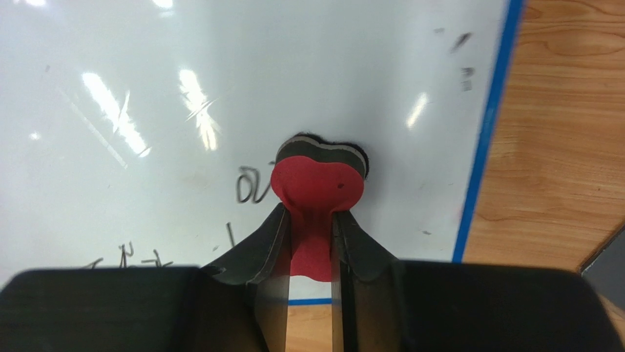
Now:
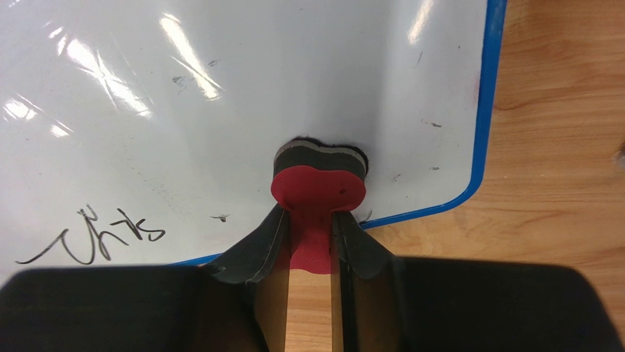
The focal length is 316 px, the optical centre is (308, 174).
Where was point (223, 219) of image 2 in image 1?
hidden
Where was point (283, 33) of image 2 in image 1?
hidden
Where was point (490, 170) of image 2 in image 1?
hidden
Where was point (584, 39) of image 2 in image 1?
[556, 180]
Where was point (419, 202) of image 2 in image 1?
hidden
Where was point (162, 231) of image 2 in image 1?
hidden
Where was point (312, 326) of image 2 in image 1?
out of view
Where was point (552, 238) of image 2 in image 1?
hidden
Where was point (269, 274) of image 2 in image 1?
on the gripper
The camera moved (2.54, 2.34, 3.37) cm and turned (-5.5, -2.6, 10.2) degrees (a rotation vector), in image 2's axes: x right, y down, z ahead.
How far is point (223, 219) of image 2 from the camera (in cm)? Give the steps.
Same point in image 1: hidden, so can't triangulate
Depth ≈ 16.5 cm
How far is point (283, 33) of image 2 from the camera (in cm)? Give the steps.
Same point in image 1: hidden, so can't triangulate
Depth ≈ 11.5 cm
